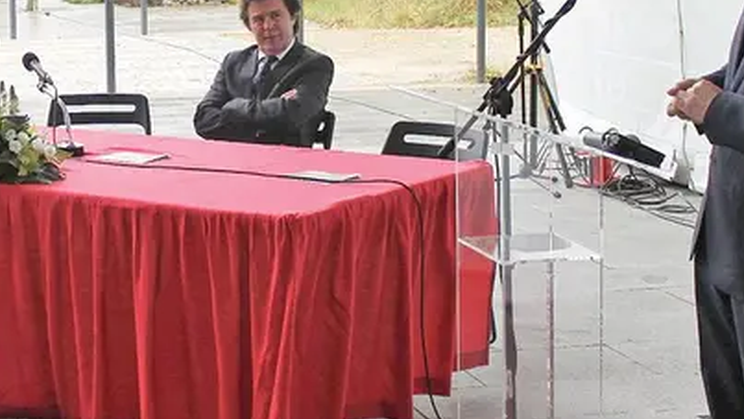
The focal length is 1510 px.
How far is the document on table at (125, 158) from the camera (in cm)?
471.9
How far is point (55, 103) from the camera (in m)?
4.59
